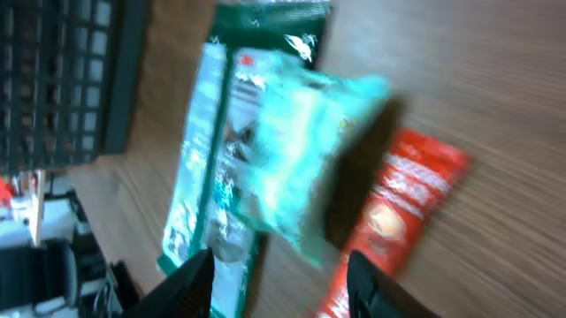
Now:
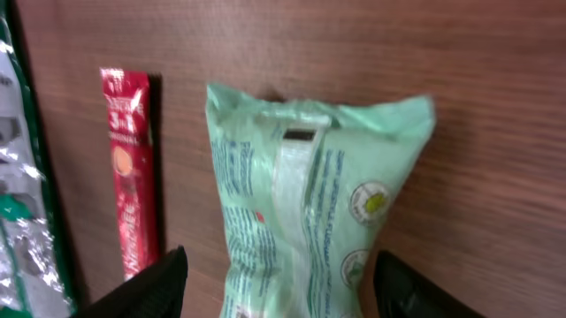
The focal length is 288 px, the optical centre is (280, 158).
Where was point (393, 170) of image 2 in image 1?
moved
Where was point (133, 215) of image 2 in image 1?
hidden
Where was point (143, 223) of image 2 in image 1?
hidden
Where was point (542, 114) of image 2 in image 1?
out of view
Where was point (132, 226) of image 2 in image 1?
hidden
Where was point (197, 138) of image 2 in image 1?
[498, 239]
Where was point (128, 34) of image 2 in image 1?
[450, 103]
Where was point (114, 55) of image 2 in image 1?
[416, 115]
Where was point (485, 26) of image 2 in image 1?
out of view
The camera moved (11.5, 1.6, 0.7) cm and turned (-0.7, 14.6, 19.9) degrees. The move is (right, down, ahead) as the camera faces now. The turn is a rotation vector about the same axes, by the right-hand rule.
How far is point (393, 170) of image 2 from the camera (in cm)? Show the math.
Same point in image 1: it moved, so can't triangulate
Estimated depth ≈ 8.2 cm
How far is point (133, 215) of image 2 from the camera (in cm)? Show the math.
Same point in image 1: hidden, so can't triangulate
Estimated depth ≈ 16.9 cm
